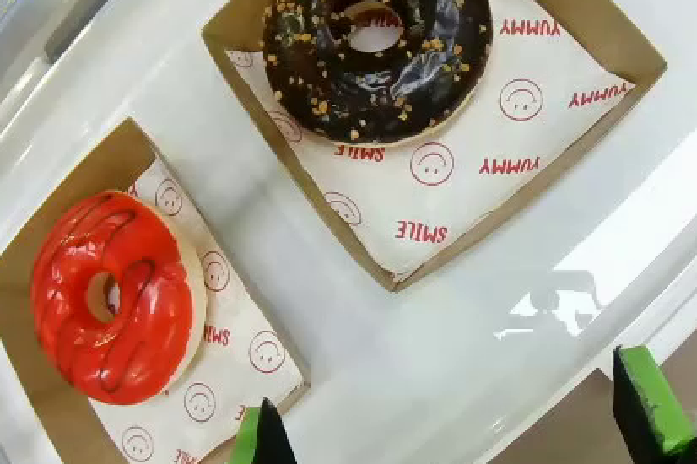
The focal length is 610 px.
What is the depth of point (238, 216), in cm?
26.3
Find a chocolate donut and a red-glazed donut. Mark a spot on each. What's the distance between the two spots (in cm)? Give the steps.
Chocolate donut: pixel (345, 93), depth ≈ 22.7 cm
Red-glazed donut: pixel (124, 360), depth ≈ 23.8 cm
Offset in the image plane ≈ 14.5 cm
Depth offset = 23.8 − 22.7 = 1.1 cm
Straight-line distance = √(offset in the image plane² + depth offset²) = √(14.5² + 1.1²) = 14.5 cm
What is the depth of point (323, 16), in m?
0.23
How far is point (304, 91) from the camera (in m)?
0.23
